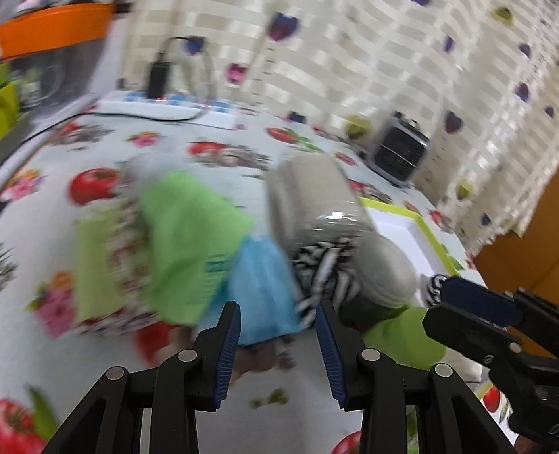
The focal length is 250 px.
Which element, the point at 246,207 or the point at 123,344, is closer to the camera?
the point at 123,344

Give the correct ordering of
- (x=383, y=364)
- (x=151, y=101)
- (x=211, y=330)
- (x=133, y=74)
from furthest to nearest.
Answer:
(x=133, y=74), (x=151, y=101), (x=211, y=330), (x=383, y=364)

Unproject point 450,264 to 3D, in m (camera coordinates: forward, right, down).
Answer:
(0.291, 0.244, 0.049)

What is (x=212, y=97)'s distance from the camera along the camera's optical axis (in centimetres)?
47.7

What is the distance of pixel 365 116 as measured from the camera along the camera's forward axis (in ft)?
1.81

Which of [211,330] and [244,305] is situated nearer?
[211,330]

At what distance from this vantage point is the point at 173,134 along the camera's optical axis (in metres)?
0.33

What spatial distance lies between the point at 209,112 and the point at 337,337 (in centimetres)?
39.8

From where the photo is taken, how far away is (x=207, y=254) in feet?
0.60

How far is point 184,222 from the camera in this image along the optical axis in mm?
174

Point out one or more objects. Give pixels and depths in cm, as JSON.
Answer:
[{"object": "green cloth", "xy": [188, 235], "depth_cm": 17.4}, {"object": "blue cloth", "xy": [260, 288], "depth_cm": 17.2}, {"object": "black-and-white striped sock", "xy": [324, 275], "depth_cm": 15.2}, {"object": "patterned green-edged cloth", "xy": [103, 268], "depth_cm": 12.4}]

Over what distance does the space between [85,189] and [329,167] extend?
0.856ft

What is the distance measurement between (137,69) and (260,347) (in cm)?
57.3

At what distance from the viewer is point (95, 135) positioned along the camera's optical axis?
0.883ft

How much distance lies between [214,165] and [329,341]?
0.27m

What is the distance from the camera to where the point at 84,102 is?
349 millimetres

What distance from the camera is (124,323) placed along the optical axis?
0.392 feet

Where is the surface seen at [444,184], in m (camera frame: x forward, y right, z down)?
(0.587, 0.467, -0.130)
